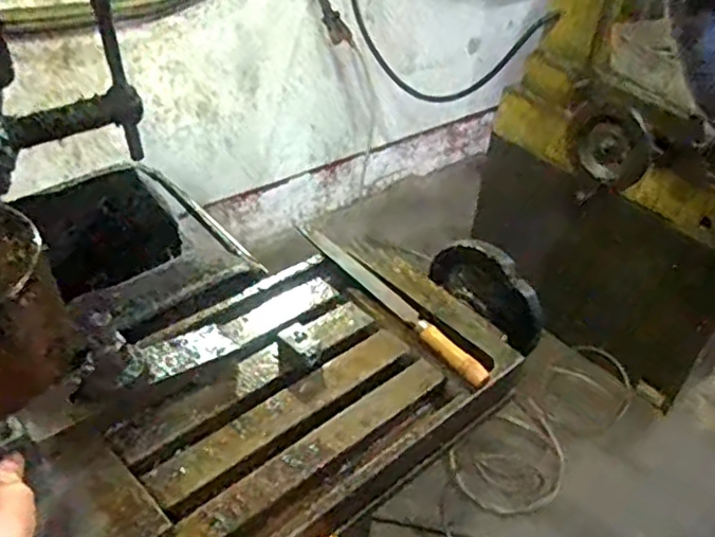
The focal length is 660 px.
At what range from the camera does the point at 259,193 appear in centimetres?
209.4

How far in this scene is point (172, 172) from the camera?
6.122 feet

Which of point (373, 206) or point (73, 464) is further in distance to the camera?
point (373, 206)

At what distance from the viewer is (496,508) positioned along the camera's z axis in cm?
144.1

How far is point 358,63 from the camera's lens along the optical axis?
2.045 meters

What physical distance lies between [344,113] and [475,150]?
0.685 metres

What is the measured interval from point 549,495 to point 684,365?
0.543m

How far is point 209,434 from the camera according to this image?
20.79 inches

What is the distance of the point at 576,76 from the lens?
5.325ft

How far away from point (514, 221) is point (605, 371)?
1.621 ft

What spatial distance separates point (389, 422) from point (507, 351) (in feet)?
0.453

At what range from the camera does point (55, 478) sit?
18.53 inches

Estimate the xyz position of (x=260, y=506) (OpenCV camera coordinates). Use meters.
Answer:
(-0.070, 0.173, 0.477)

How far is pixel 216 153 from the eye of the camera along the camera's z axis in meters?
1.911

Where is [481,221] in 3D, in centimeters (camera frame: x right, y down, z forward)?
(32.5, -11.9, 171.7)

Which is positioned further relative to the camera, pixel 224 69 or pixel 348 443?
pixel 224 69

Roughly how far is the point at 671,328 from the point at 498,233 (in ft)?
1.674

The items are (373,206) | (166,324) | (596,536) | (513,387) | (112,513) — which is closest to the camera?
(112,513)

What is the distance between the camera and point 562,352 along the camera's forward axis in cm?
177.5

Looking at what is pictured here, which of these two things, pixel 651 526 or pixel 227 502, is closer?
pixel 227 502

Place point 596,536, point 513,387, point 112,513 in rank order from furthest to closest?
point 513,387, point 596,536, point 112,513

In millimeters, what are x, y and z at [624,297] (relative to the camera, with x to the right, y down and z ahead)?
(686, 74, 1657)

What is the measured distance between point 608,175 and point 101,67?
3.738 ft
